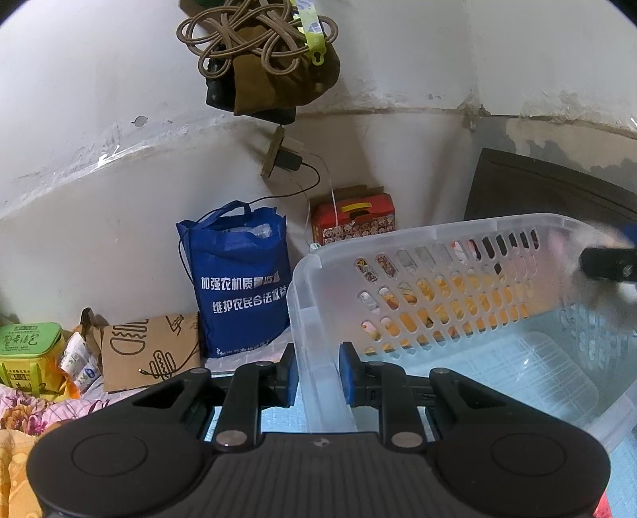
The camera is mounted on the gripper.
What is the distance between the red box seen at (354, 219) and the blue tote bag seen at (243, 279), measured point to point in millimetres? Digits only.
Answer:
377
Which is the far one, the brown paper bag seen at (147, 351) or pixel (530, 347)?
Answer:
brown paper bag seen at (147, 351)
In this picture, how far from the camera is the blue tote bag seen at (243, 279) in millimetres? Digits only.
Answer:
672
How far back from the lens is the red box seen at (354, 219) in millimetres? Digits only.
Answer:
853
What depth would a depth sensor at the camera report for pixel (571, 326) in millimetres? Digits only.
Answer:
216
Is pixel (514, 171) nearer to the camera than pixel (514, 414), or the other way round?
Answer:
pixel (514, 414)
So how far away from us is pixel (249, 105) in this picture in millimetres? Digits only.
Answer:
472
